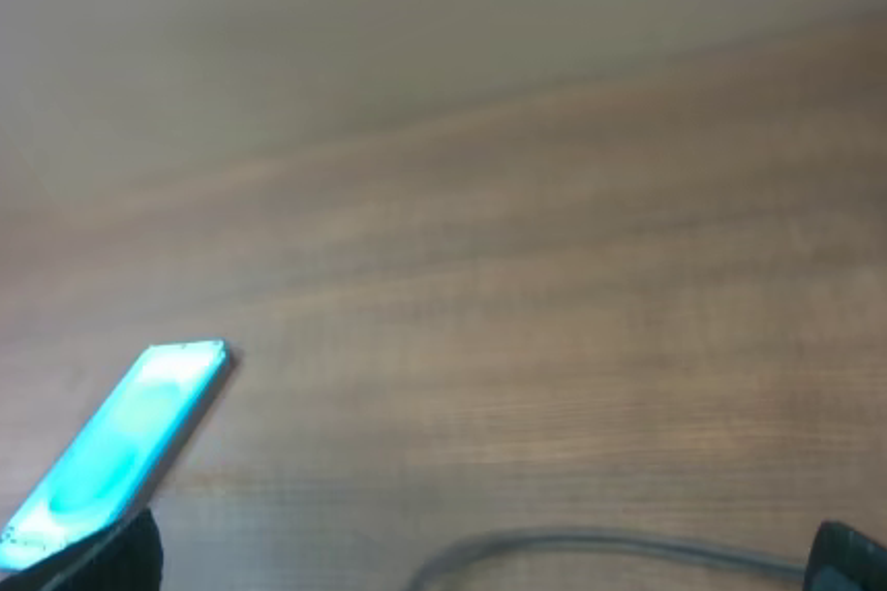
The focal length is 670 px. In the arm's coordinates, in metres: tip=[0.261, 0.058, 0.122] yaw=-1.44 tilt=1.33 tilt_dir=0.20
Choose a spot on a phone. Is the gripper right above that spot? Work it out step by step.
Phone: pixel (102, 480)
Going straight down, the gripper lands: below the image
Gap right in the image ≈ -0.241 m
Gap up in the image ≈ 0.155 m
Image right, in the arm's axes = (cos(yaw), sin(yaw)) = (cos(-1.44), sin(-1.44)) = (0.130, -0.991)
Image up, in the arm's axes = (-sin(yaw), cos(yaw)) = (0.991, 0.130)
Move = gap right × image right + gap up × image up = -0.241 × (0.130, -0.991) + 0.155 × (0.991, 0.130) = (0.122, 0.259) m
Target = tip + move = (0.261, 0.058) + (0.122, 0.259) = (0.383, 0.317) m
Length of the move = √(0.122² + 0.259²) = 0.286 m
Lined up (within 0.02 m)? 0.286 ≥ 0.02, so no
